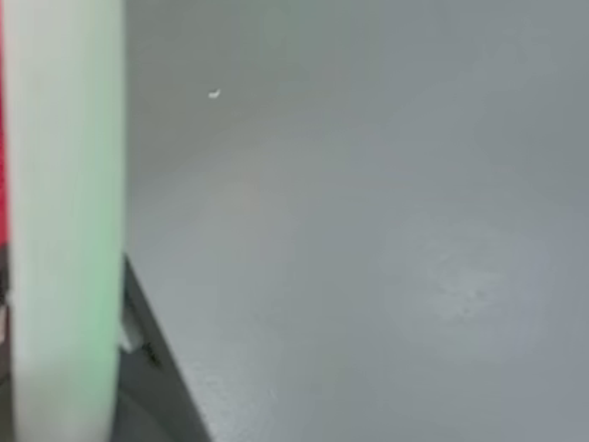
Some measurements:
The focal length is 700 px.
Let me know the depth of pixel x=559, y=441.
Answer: 331 millimetres.
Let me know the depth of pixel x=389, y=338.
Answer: 301 millimetres.
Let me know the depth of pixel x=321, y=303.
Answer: 291 millimetres.
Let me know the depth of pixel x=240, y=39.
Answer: 244 millimetres.
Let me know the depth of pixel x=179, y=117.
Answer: 251 millimetres.
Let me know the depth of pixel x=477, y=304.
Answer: 298 millimetres.
